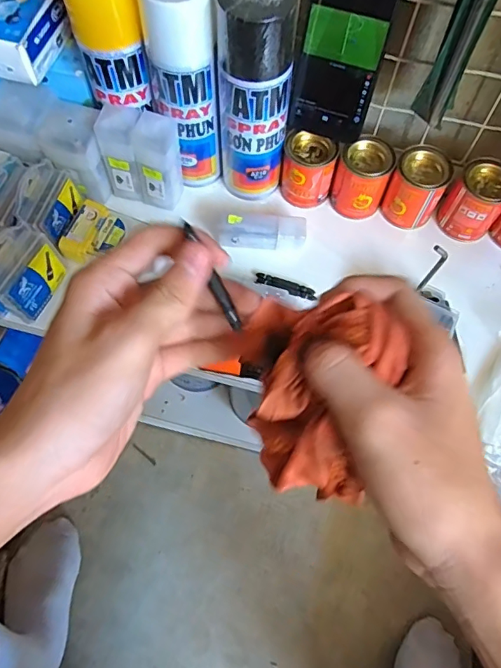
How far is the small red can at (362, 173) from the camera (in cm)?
50.5
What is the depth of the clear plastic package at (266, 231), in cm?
49.7
